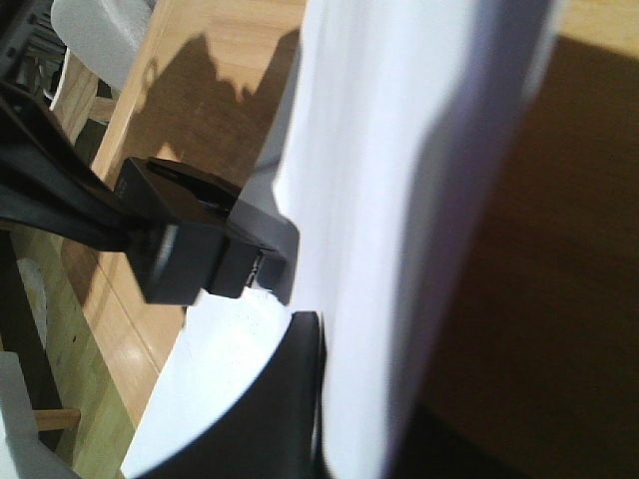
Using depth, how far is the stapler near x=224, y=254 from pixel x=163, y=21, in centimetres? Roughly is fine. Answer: 32
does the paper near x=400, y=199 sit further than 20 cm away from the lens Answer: no
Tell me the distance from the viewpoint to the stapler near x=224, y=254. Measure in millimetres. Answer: 172
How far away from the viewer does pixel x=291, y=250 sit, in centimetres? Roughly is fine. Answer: 18
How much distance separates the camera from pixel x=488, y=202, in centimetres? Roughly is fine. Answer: 14
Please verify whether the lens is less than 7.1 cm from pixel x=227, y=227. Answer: no
